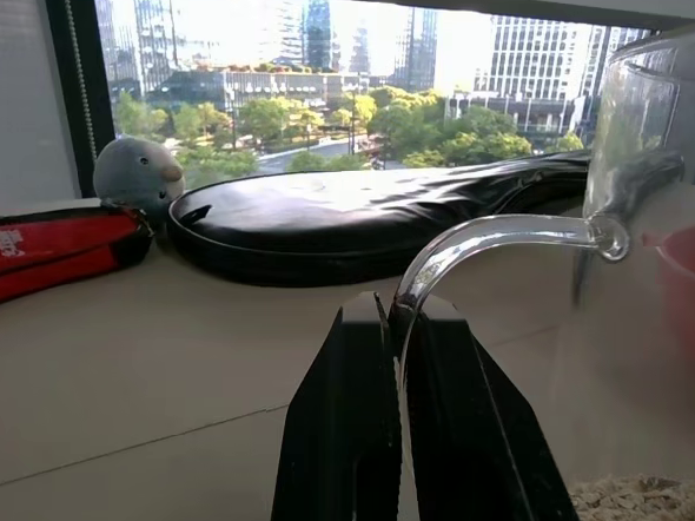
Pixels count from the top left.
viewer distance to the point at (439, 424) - 6.1 centimeters.
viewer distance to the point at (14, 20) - 51.8 centimeters.
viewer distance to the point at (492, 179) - 38.5 centimeters.
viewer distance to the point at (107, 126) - 57.2 centimeters.
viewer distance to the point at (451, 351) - 7.2 centimeters.
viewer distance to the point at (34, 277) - 25.0 centimeters.
